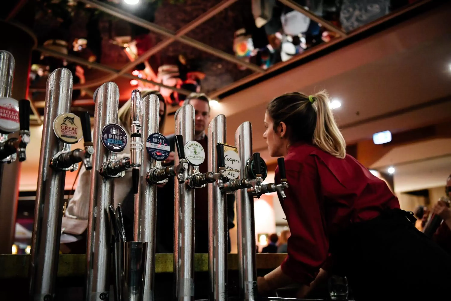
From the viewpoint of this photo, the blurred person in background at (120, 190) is two hundred ninety-one centimetres away.
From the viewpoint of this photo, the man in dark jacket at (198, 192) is three hundred twenty-eight centimetres away.
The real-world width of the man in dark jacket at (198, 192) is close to forty centimetres.
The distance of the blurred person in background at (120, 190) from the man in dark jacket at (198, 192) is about fifty-two centimetres.
